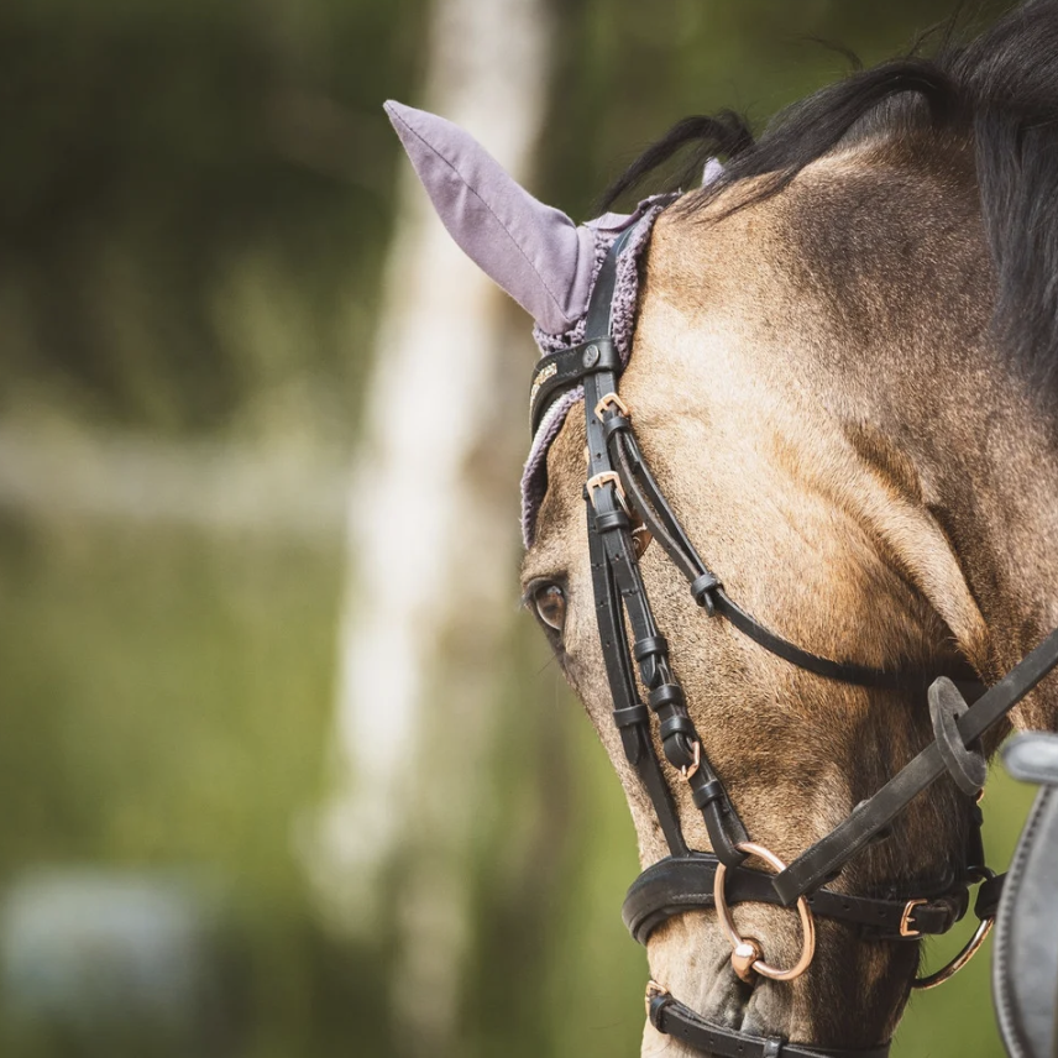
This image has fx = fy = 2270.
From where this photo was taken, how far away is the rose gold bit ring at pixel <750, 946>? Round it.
1.2 m.
